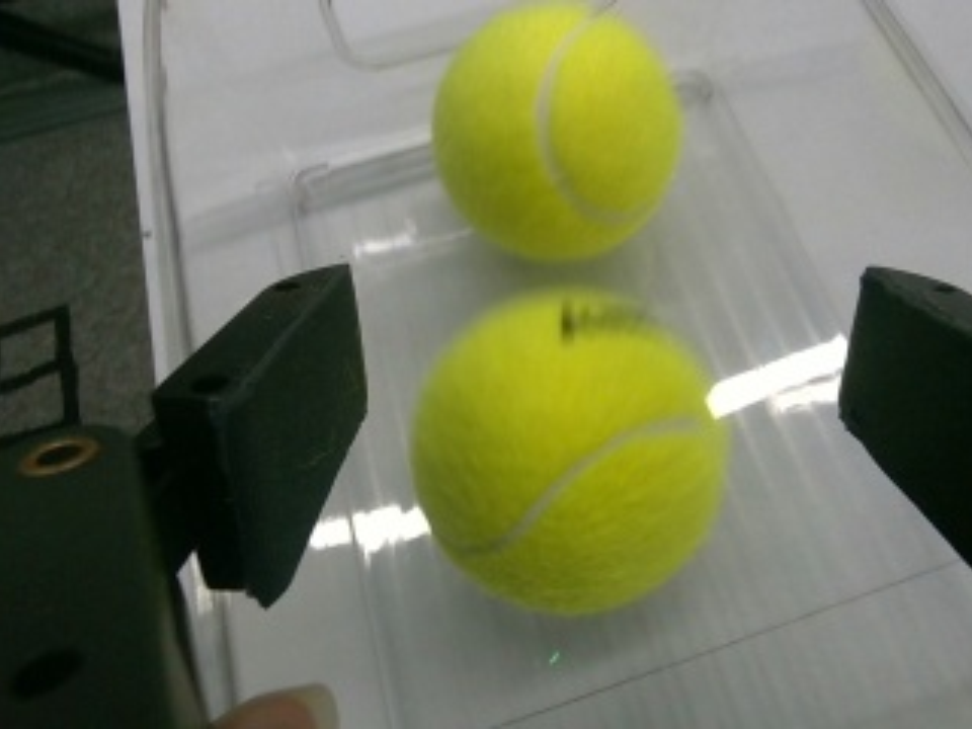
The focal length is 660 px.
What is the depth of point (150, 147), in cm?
23.1
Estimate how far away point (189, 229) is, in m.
0.22
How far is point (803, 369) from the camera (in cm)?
19.0
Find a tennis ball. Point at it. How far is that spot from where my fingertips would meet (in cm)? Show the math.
Where the fingertips would meet: pixel (590, 336), depth: about 10.8 cm
Tennis ball: pixel (569, 448), depth: about 12.6 cm
Forward = object depth - fingertip depth = 12.6 - 10.8 = 1.8 cm
Right of the fingertips: about -0.3 cm
Down from the fingertips: about 2.1 cm
Straight-line distance = sqrt(forward^2 + right^2 + down^2) = sqrt(1.8^2 + (-0.3)^2 + 2.1^2) = 2.8 cm
